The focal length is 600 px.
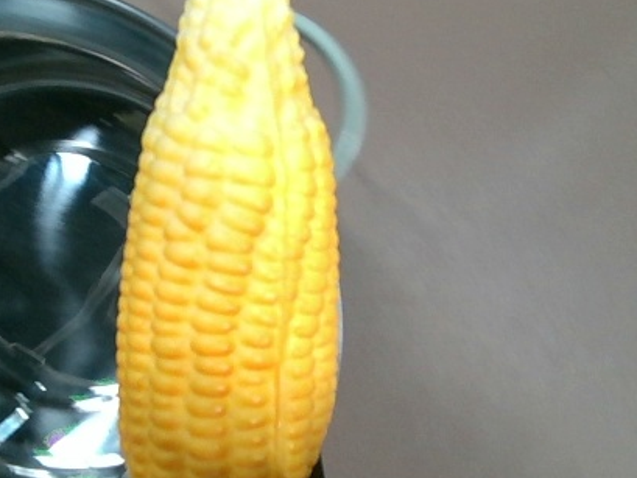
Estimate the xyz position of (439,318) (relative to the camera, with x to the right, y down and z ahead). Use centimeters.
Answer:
(7.0, 4.7, 35.9)

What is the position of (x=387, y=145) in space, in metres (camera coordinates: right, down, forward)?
(0.038, -0.052, 0.343)

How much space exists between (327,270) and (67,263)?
241mm

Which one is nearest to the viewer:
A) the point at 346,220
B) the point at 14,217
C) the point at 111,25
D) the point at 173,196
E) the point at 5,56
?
the point at 173,196

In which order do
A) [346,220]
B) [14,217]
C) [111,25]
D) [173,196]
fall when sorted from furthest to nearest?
[346,220], [14,217], [111,25], [173,196]

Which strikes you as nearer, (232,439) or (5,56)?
(232,439)

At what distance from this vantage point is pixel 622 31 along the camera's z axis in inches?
13.91

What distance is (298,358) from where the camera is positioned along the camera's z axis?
116 mm

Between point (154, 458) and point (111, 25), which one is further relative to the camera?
point (111, 25)

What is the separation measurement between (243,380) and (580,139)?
30.7cm

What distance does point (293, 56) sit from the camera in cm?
11.5

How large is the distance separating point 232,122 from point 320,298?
0.038m

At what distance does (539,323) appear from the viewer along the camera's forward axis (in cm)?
36.8

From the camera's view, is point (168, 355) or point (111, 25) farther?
point (111, 25)

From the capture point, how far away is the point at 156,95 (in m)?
0.244

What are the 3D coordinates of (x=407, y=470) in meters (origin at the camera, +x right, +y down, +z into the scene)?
(0.053, 0.140, 0.368)

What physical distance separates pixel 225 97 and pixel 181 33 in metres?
0.018

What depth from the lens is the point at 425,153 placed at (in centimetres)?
34.7

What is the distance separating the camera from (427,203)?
0.350 m

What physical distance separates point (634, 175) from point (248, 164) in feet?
1.067

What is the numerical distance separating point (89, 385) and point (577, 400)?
0.289m

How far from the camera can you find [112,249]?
31.9 centimetres

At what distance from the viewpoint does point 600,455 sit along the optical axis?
0.384 meters
